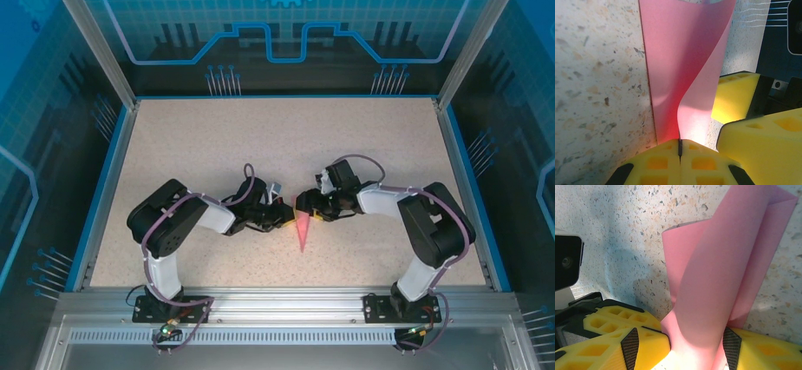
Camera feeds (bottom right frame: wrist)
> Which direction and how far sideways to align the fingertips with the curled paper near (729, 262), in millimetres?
22 millimetres right, roughly.
